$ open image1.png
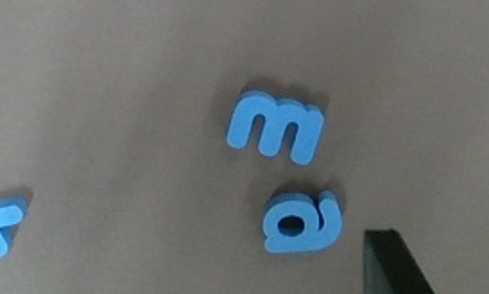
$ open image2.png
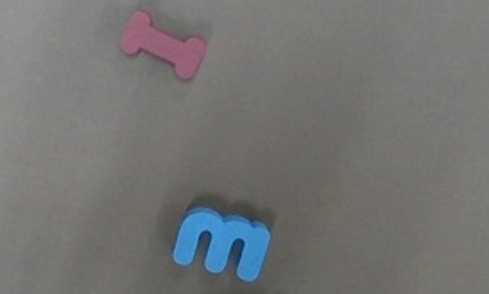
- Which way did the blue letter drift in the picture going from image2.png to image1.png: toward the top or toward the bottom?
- Toward the top
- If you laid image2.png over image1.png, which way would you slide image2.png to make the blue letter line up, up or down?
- Up
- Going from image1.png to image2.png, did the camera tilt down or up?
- Up
